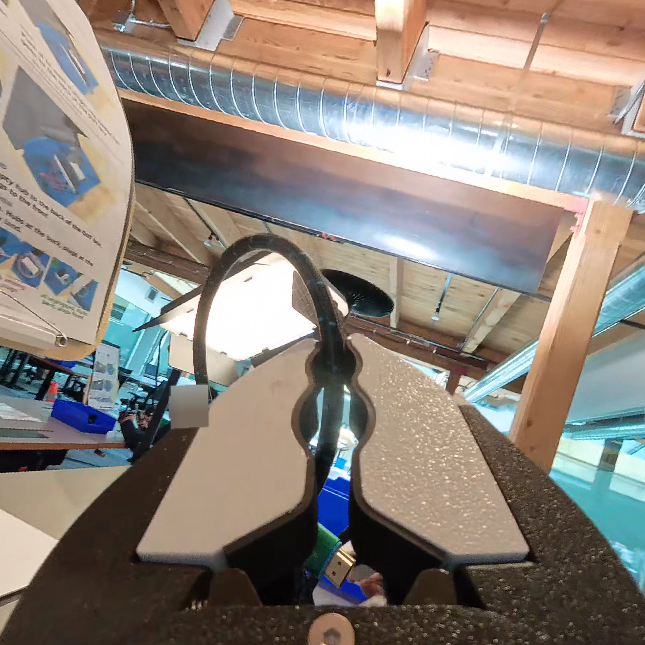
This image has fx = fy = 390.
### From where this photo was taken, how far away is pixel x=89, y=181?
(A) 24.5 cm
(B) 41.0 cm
(B) 41.0 cm

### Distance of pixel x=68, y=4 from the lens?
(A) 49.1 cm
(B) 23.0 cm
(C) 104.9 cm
(A) 49.1 cm

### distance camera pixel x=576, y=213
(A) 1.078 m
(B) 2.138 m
(B) 2.138 m

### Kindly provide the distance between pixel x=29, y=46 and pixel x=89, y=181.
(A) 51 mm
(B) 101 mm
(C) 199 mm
(B) 101 mm

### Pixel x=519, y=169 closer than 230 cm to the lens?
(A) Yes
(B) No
(A) Yes

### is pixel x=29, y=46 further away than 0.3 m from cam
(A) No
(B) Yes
(B) Yes

